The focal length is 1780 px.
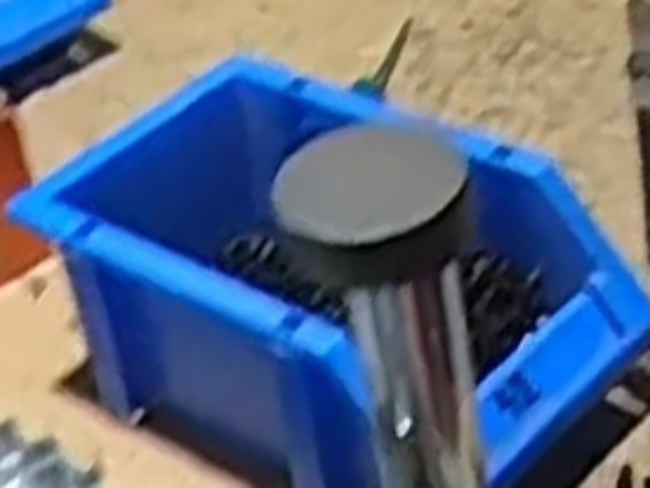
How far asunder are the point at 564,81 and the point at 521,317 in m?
0.18

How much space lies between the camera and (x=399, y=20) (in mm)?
759

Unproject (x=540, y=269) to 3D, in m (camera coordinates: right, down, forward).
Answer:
(0.070, 0.008, 0.574)

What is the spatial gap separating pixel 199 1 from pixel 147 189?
192mm

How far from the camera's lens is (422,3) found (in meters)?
0.76

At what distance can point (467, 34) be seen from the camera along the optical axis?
747mm

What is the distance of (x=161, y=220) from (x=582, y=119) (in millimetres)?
173

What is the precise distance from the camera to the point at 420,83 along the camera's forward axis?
0.74 metres

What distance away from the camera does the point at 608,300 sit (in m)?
0.56

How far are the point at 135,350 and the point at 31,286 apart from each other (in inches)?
3.82

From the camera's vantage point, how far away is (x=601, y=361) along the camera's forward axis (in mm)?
556

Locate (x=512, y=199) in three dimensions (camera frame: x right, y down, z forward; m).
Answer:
(0.060, -0.014, 0.563)

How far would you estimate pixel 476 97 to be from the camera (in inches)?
28.54

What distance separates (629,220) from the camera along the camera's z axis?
25.46 inches

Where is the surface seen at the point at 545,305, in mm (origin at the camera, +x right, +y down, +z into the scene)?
(72, 20, 576)

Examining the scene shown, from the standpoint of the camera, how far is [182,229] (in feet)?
2.17
